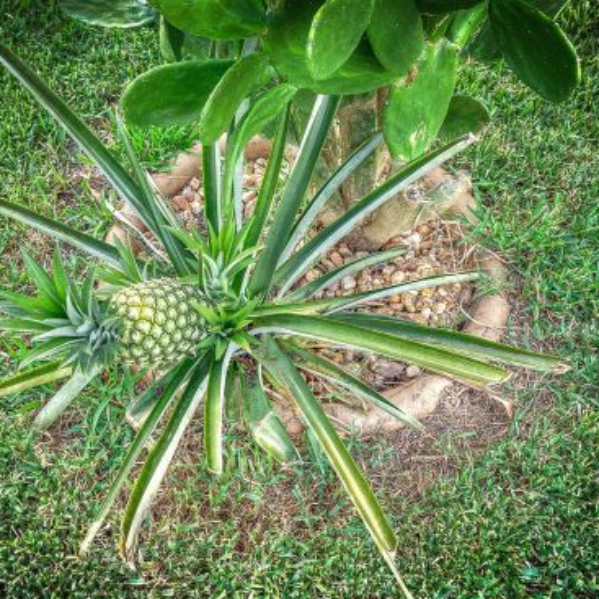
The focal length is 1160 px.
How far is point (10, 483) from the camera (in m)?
2.061
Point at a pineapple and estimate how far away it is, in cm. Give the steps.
Pixel: (159, 320)
Endpoints: (121, 323), (203, 317)
Span in pixels = sqrt((203 - 121)**2 + (323 - 317)**2) = 82 px
True span ~ 11.5 cm
Distance = focal length * true span / span in pixels = 1160 * 11.5 / 82 = 162.7 cm
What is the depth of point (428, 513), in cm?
203.2
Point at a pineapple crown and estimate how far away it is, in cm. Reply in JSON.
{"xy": [61, 319], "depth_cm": 156.9}
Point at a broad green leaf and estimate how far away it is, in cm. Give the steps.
Pixel: (386, 346)
Endpoints: (255, 320), (506, 376)
Span in pixels = sqrt((506 - 255)**2 + (376 - 320)**2) = 257 px
True span ~ 35.3 cm
Distance = focal length * true span / span in pixels = 1160 * 35.3 / 257 = 159.3 cm
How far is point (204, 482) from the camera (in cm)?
205.8
